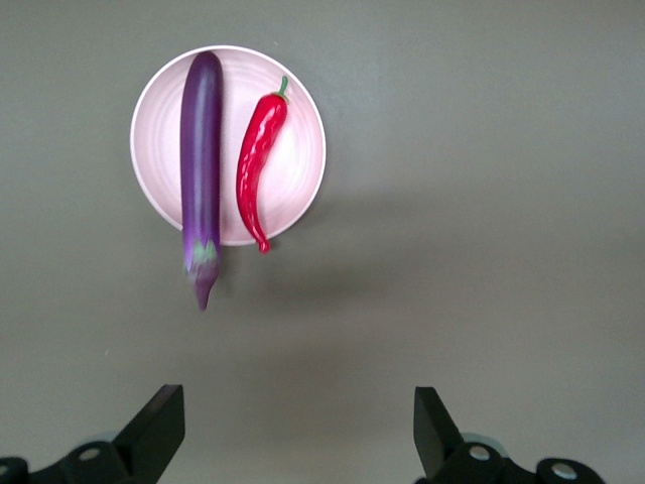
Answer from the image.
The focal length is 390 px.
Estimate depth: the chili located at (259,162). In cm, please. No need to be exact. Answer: around 41 centimetres
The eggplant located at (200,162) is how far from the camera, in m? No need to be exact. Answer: around 0.38 metres
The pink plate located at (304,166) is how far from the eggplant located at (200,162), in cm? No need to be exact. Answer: around 11 centimetres
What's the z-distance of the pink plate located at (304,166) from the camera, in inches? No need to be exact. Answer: around 17 inches
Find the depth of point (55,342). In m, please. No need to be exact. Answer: around 0.46 metres
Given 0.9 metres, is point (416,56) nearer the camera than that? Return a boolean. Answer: true
